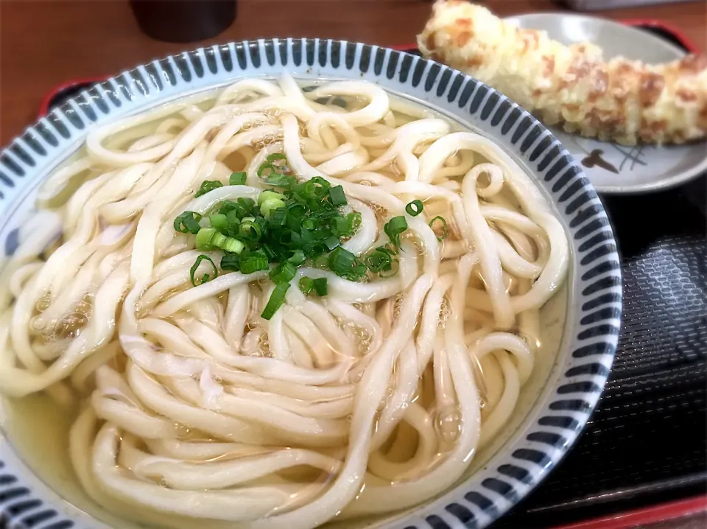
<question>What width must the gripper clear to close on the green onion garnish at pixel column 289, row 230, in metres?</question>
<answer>0.075 metres.</answer>
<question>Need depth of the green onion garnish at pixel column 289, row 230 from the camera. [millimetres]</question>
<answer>240 millimetres.</answer>
